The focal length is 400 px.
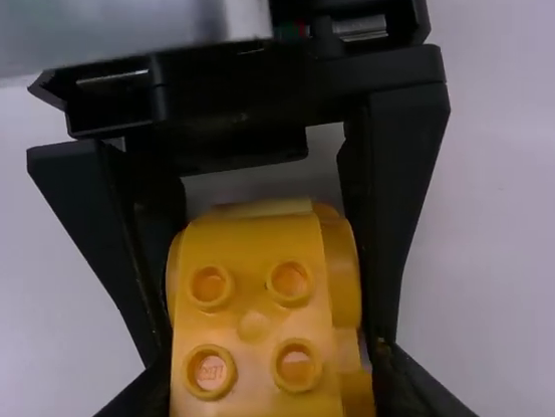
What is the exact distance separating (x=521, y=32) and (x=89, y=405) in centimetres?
24.2

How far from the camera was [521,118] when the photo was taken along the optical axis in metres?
0.165

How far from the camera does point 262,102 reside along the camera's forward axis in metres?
0.090

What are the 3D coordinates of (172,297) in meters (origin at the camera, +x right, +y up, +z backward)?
(-0.024, -0.020, -0.089)

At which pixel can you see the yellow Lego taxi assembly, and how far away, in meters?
[252,353], 0.079 meters

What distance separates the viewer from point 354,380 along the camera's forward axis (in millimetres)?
85

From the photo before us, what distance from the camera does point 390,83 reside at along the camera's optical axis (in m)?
0.087

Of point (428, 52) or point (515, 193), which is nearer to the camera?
point (428, 52)

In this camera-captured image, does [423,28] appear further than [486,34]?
No

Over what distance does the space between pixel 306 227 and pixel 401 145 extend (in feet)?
0.094

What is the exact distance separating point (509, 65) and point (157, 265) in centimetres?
17.7

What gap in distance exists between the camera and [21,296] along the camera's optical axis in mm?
148

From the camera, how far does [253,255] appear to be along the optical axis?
85 mm

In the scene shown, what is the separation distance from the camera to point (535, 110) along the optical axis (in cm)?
16.6

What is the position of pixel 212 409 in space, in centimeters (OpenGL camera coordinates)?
(-1.3, -3.9, -7.5)

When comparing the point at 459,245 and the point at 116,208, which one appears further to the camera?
the point at 459,245

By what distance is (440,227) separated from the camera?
145 mm
